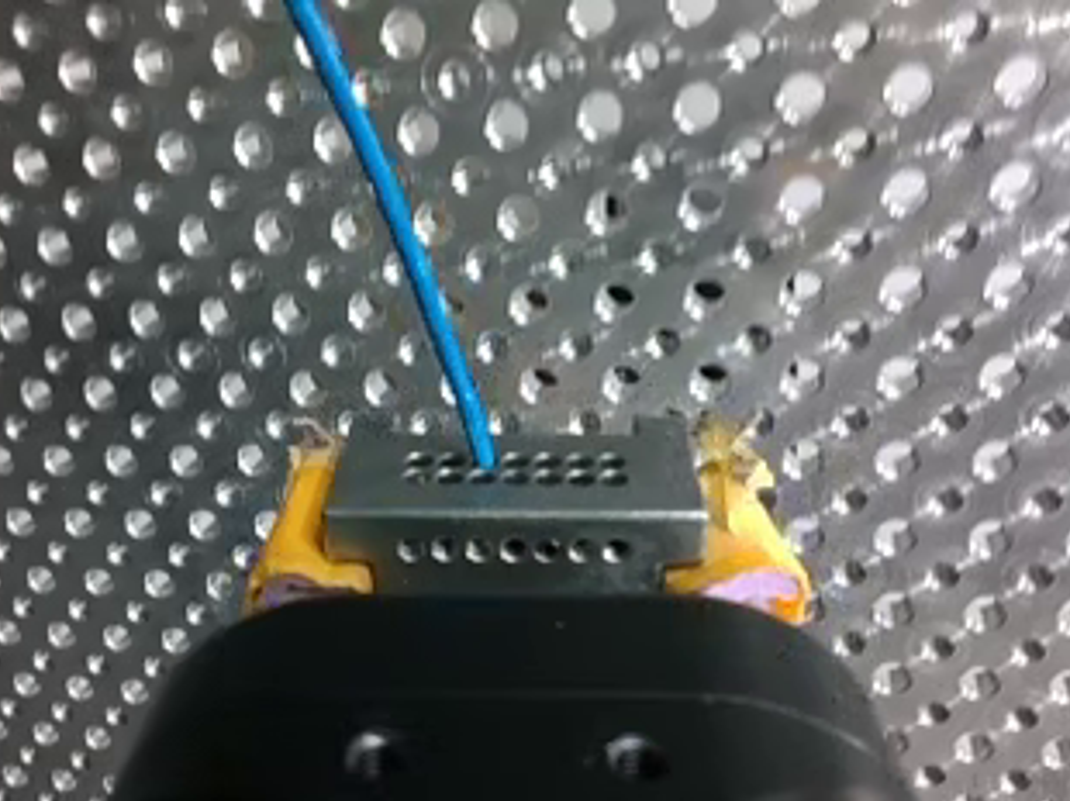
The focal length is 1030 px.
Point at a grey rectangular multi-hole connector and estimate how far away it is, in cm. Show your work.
Pixel: (571, 523)
Opposite edges: (325, 517), (701, 503)
Size in the image = √((701 − 325)² + (517 − 503)²) = 376 px
True size ≈ 4.3 cm
Depth = focal length × true size / size in the image = 1030 × 4.3 / 376 = 11.8 cm
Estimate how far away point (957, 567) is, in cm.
24.1
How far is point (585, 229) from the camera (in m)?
0.227
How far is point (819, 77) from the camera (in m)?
0.203
